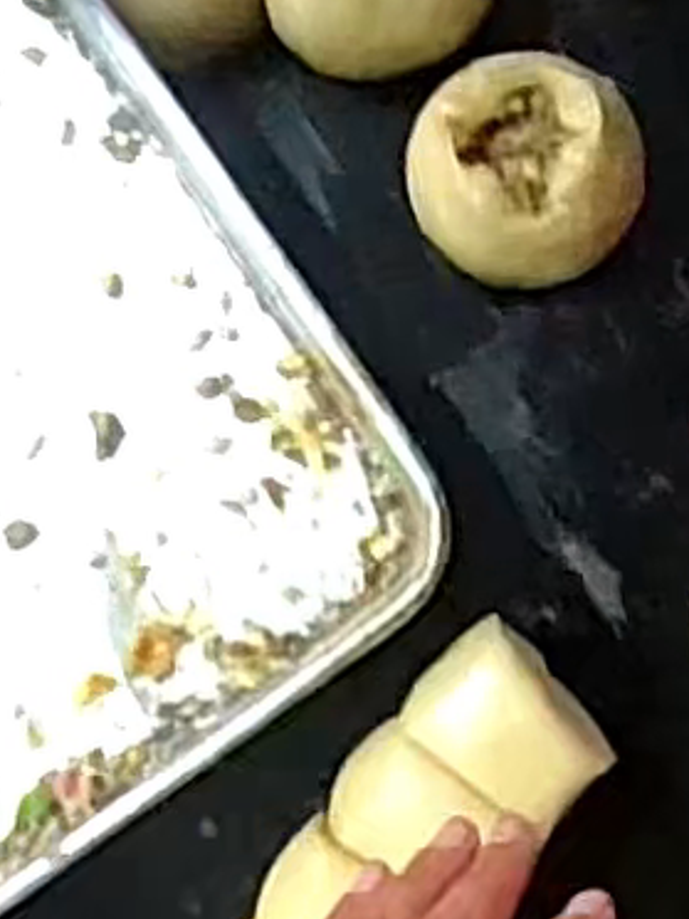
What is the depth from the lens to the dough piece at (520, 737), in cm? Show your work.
Opposite edges: (437, 659), (581, 796)
True span parallel to the image plane ≈ 6.5 cm
Apparent span = √((581 - 437)² + (796 - 659)²) = 199 px
Focal length ≈ 1520 px
Distance from the camera = focal length · true span / apparent span = 1520 · 6.5 / 199 = 49.6 cm
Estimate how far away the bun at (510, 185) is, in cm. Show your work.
Opposite edges: (403, 170), (645, 170)
True span parallel to the image plane ≈ 8.2 cm
Apparent span = 645 - 403 = 242 px
Distance from the camera = focal length · true span / apparent span = 1520 · 8.2 / 242 = 51.5 cm
